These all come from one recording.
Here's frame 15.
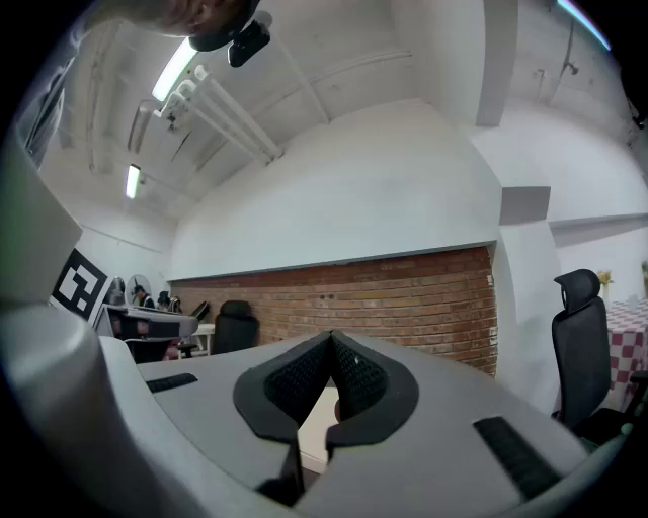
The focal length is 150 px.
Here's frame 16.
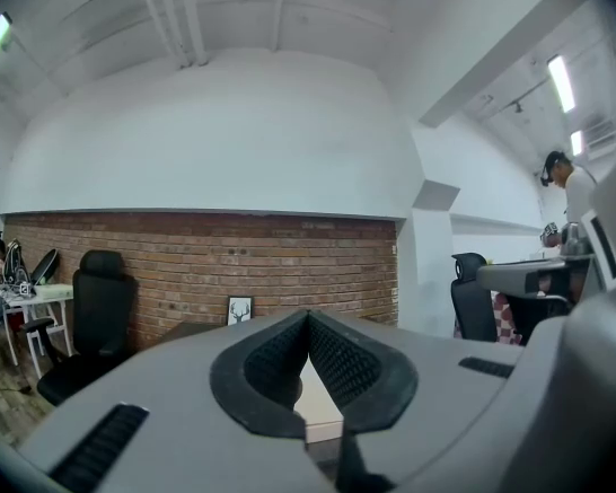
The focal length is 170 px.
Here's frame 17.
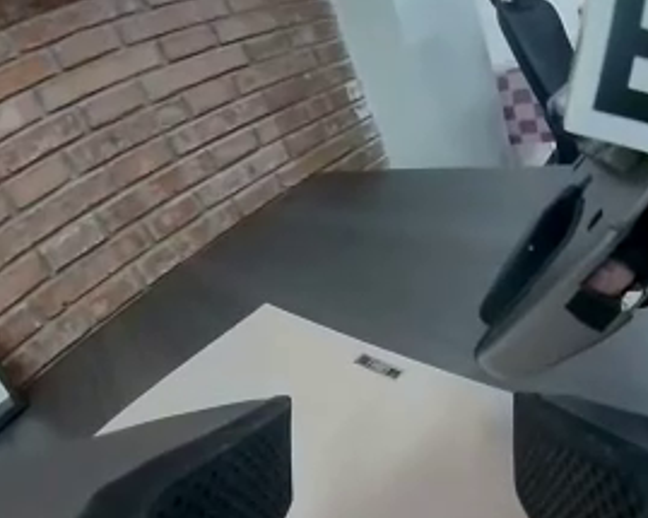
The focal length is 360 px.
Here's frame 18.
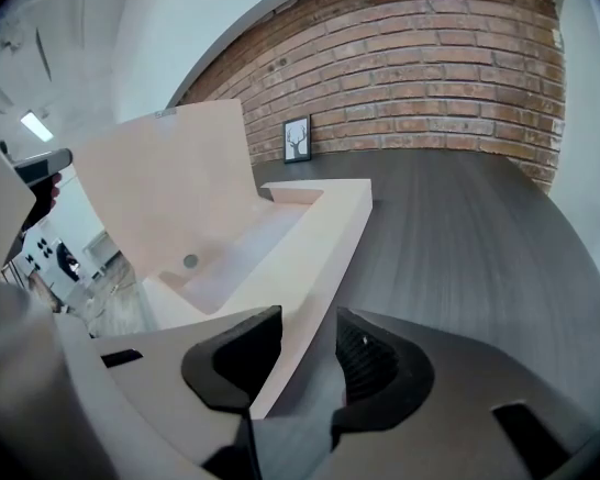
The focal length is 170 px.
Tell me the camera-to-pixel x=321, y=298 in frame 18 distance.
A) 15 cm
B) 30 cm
A

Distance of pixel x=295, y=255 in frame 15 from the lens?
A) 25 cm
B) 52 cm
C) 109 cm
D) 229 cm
C

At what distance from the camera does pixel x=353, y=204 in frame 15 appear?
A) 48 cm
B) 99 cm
B

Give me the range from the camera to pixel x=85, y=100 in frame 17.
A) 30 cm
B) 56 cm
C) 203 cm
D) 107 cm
B

